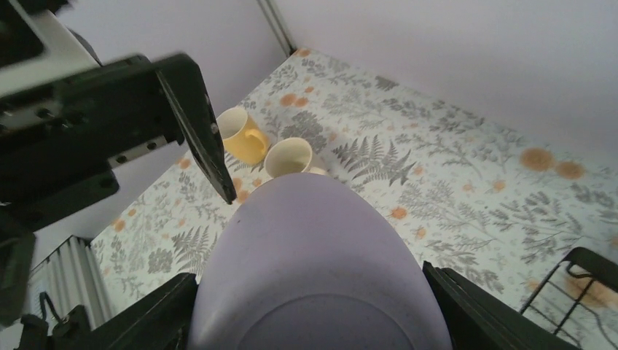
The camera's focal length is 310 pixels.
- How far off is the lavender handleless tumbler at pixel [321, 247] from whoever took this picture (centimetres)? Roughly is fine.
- roughly 6 centimetres
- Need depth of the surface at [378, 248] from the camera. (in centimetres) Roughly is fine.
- roughly 7 centimetres
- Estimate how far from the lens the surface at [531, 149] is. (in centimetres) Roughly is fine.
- roughly 46 centimetres
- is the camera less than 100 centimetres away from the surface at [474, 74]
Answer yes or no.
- yes
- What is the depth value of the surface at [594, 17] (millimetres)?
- roughly 303 millimetres
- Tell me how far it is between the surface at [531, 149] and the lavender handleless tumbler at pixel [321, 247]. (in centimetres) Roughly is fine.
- roughly 52 centimetres
